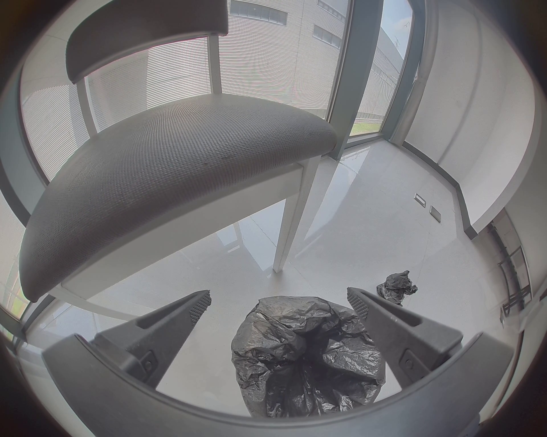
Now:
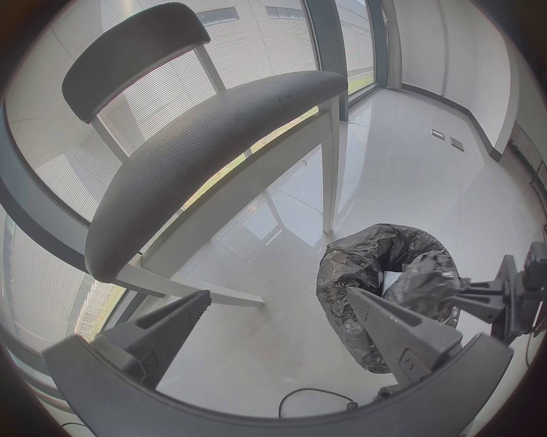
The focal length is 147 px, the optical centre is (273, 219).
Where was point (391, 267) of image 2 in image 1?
[318, 339]
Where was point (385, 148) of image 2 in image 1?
[363, 199]
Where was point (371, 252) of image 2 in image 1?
[295, 329]
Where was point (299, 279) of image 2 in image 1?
[232, 311]
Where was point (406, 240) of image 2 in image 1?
[340, 321]
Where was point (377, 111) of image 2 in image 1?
[370, 160]
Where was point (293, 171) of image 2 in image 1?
hidden
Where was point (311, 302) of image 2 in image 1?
hidden
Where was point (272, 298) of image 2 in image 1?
[200, 321]
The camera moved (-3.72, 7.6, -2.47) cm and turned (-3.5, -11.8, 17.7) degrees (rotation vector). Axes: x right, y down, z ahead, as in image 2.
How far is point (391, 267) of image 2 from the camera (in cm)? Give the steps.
Same point in image 1: (318, 339)
Lens distortion: too large to triangulate
Depth by eye ≈ 23.0 cm
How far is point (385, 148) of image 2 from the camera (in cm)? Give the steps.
Same point in image 1: (363, 199)
Lens distortion: too large to triangulate
Depth by eye ≈ 64.9 cm
